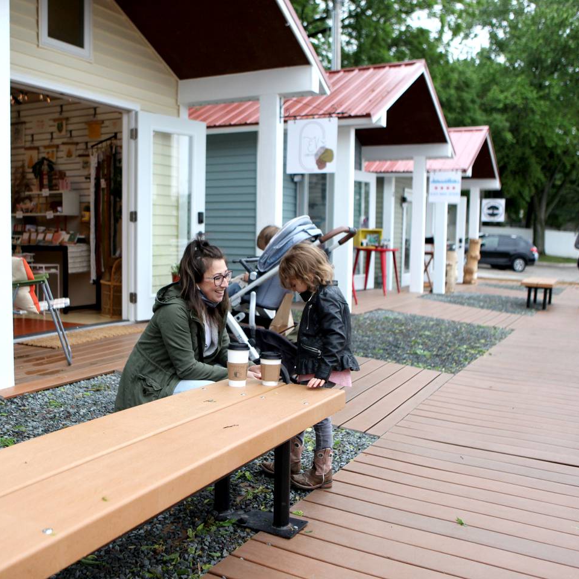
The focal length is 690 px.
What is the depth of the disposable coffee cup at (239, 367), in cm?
298.2
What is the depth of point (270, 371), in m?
3.04
